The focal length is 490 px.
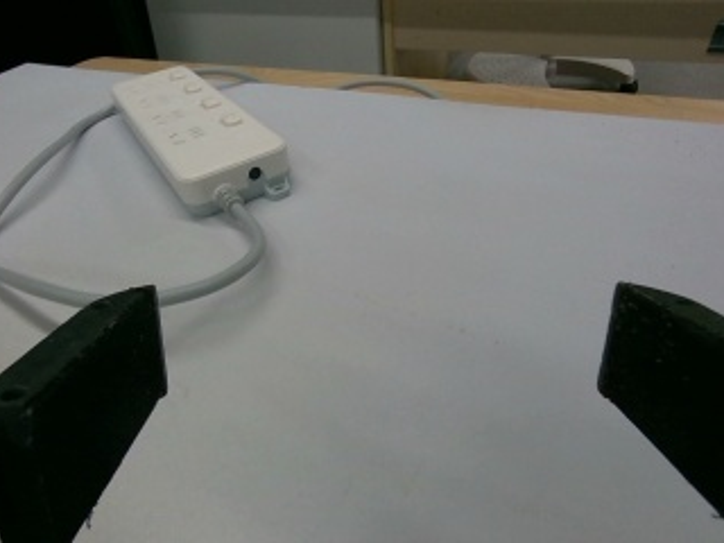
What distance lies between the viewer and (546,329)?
0.210 m

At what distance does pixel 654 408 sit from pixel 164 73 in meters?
0.451

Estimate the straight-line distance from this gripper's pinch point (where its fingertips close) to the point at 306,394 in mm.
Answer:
93

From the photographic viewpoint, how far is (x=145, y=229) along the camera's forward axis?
0.951 feet

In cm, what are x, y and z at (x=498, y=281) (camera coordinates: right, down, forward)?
(6.4, 0.5, 23.3)

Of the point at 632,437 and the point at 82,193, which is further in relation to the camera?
the point at 82,193

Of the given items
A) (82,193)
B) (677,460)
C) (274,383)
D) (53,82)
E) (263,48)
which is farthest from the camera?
(263,48)

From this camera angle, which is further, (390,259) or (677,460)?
(390,259)

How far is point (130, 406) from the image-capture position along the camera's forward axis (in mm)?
81

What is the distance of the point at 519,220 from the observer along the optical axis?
270mm

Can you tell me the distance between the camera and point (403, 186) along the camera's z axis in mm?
305

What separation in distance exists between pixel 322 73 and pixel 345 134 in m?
0.202

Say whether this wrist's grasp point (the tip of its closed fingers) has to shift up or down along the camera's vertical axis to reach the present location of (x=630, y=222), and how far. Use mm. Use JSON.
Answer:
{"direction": "up", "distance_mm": 32}

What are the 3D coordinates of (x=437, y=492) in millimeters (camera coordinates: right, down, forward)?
(24, 71, 160)

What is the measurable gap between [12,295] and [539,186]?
300 mm

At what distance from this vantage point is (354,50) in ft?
4.915

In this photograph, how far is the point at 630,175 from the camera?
0.969 feet

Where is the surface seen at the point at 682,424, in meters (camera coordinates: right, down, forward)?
(0.050, 0.024, 0.079)

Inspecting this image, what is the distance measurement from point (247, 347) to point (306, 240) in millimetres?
78

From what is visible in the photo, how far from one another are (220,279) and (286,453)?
92 millimetres

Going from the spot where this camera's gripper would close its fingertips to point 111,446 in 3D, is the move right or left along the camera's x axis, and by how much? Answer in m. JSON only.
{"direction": "left", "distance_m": 0.043}

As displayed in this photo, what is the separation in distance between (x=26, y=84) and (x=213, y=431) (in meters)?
0.549

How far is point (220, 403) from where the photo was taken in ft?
0.626

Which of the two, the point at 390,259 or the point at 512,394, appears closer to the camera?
the point at 512,394

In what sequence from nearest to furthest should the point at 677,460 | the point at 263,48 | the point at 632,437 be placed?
the point at 677,460 → the point at 632,437 → the point at 263,48

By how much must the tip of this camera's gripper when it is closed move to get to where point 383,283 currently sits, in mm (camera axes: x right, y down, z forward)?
(7, 0, 125)

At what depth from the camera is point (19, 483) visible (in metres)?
0.058
